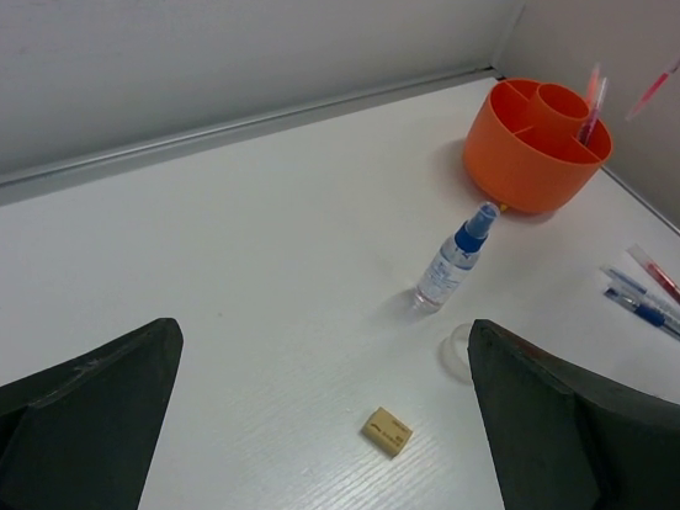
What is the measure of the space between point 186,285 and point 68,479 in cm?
33.4

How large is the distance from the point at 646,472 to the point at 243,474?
313 millimetres

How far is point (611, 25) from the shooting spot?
68.8 centimetres

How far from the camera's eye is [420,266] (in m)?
0.48

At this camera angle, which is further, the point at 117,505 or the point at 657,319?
the point at 657,319

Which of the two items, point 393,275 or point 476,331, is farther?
point 393,275

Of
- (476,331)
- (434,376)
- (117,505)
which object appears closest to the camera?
(117,505)

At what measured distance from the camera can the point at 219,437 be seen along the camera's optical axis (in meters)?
0.34

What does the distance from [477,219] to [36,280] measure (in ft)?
1.16

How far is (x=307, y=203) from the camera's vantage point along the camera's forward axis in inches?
19.79

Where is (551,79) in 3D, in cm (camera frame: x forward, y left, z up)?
(78.4, -34.2, 28.4)

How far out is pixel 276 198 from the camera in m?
0.50

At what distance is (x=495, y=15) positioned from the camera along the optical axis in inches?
29.90

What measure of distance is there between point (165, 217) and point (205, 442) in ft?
0.70

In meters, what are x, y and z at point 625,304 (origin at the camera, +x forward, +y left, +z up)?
(0.517, -0.310, -0.054)

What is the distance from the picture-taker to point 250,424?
1.154 feet

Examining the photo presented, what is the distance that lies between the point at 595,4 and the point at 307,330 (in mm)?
643

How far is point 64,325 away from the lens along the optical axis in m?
0.36

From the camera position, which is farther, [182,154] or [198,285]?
[182,154]

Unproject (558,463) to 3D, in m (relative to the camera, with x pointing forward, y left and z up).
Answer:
(0.089, -0.041, -0.040)

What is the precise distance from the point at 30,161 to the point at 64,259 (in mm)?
150

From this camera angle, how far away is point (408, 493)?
34.6cm

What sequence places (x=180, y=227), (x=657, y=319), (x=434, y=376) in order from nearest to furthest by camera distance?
(x=434, y=376)
(x=180, y=227)
(x=657, y=319)
